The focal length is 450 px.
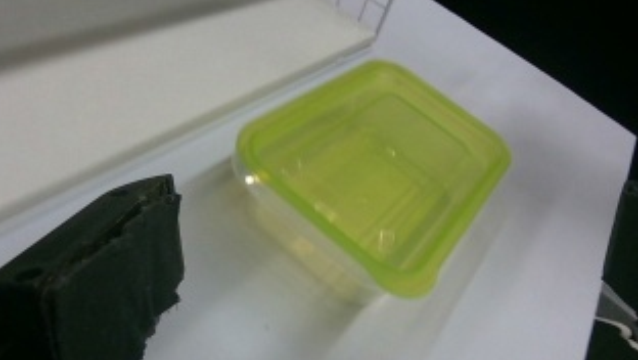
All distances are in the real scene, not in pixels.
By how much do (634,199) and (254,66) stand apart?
0.868 feet

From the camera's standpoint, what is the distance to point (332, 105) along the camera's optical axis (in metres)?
0.26

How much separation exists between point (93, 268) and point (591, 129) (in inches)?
19.08

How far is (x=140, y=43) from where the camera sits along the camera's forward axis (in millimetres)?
286

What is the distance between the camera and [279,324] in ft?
0.68

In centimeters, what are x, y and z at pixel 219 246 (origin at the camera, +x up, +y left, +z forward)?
(-3.3, 4.9, 22.5)

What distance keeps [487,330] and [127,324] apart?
21.2cm

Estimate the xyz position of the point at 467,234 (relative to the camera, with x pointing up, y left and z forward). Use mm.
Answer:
(-35, -96, 281)

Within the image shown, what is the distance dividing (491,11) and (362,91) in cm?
46.5

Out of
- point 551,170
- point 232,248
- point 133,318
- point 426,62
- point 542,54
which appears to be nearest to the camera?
point 133,318

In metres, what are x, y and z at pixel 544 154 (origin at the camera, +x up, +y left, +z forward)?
(0.022, -0.198, 0.373)

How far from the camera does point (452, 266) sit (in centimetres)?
26.0

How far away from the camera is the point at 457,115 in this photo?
10.89 inches

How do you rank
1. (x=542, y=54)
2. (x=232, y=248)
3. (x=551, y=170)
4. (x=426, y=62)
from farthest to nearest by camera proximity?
(x=542, y=54) > (x=426, y=62) > (x=551, y=170) > (x=232, y=248)

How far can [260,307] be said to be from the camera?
210mm

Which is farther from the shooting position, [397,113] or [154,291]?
[397,113]

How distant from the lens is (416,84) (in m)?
0.29

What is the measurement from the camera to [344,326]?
215 mm

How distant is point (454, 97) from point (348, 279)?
0.23m

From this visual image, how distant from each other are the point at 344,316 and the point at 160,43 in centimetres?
20.5

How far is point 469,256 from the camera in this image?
0.880 feet

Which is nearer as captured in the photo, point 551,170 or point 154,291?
point 154,291

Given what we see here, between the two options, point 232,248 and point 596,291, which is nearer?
point 232,248
